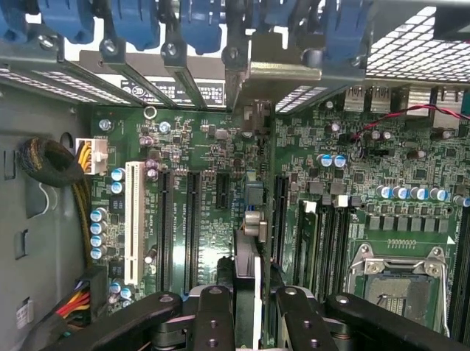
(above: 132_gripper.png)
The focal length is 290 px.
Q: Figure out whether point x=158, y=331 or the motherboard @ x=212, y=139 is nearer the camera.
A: Point x=158, y=331.
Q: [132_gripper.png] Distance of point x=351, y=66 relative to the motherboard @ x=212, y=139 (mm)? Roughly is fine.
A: About 124 millimetres.
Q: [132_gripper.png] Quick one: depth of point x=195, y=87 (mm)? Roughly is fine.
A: About 134 millimetres.
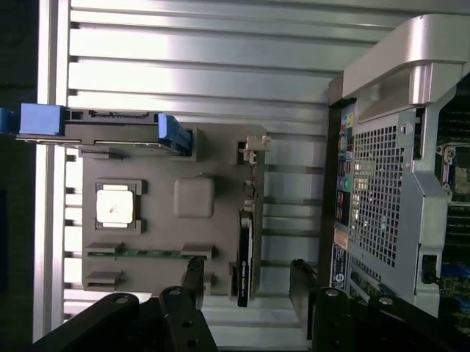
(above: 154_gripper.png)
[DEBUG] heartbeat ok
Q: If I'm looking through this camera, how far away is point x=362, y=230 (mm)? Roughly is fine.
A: About 272 millimetres.
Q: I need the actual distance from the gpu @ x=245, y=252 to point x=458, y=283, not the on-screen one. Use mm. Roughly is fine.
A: About 278 millimetres.
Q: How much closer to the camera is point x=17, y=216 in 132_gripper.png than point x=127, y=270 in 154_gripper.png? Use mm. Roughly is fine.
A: 204 millimetres.
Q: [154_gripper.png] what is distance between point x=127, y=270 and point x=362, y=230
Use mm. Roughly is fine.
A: About 272 millimetres.
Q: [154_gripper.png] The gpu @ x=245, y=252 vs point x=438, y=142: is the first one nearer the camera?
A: Yes.
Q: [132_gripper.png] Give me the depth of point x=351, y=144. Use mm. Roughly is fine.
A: About 209 millimetres.
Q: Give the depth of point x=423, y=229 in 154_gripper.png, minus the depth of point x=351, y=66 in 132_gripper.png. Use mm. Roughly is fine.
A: 94 millimetres.
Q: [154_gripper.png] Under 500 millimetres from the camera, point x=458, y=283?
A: Yes.
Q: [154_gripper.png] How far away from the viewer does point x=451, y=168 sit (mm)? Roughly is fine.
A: About 340 millimetres.
